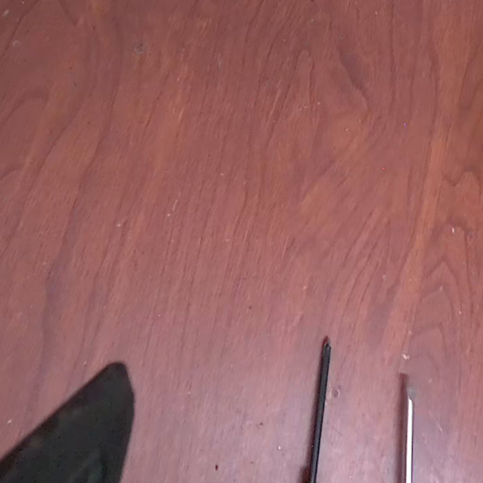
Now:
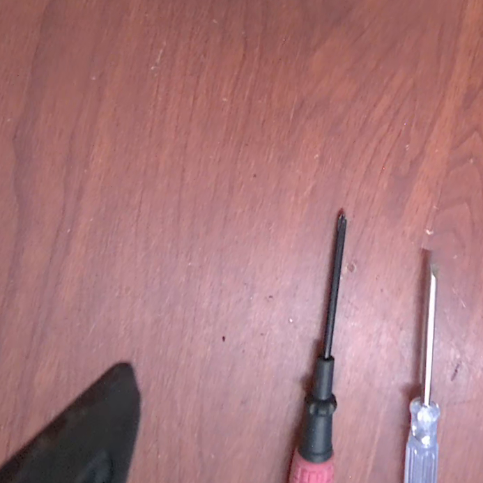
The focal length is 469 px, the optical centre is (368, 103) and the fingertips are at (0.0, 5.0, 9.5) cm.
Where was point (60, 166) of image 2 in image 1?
[84, 303]
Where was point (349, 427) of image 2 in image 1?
out of view
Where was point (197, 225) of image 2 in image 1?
[198, 355]
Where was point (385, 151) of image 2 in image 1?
[365, 281]
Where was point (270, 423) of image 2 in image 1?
out of view
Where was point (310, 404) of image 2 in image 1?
out of view
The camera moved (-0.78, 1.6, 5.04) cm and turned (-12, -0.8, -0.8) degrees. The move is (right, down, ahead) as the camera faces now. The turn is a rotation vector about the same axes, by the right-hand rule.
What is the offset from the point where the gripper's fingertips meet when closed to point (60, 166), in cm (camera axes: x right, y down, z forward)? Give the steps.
Match in image 1: (84, 303)
Lens distortion: small
Corrected for the turn = (84, 303) rotated by (12, 0.8, 0.8) degrees = (108, 190)
Parallax in x = 108 - 60 = 48 px
Pixels from centre = 108 - 368 = -260 px
Depth = (focal length * move right - pixels from centre * move ahead) / parallax = (469 * (-0.78) - (-260) * 5.04) / 48 = (-365.82 - (-1310.4)) / 48 = 944.58 / 48 = 19.7 cm
Right of the camera ~ -12.9 cm
Down from the camera ~ 2.5 cm
From the fingertips = (right, down, depth) - fingertips = (-12.9, 2.5, 19.7) - (0.0, 5.0, 9.5) = (-12.9, -2.5, 10.2) cm
Is that point where the fingertips would close? no
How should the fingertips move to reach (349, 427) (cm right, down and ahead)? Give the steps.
Match in image 1: out of view, so can't triangulate
Depth ~ 24.3 cm
Right of the camera ~ -1.0 cm
Down from the camera ~ 15.7 cm
From the fingertips = (right, down, depth) - fingertips = (-1.0, 15.7, 24.3) - (0.0, 5.0, 9.5) = (-1.0, 10.7, 14.8) cm
Is that point where the fingertips would close? no
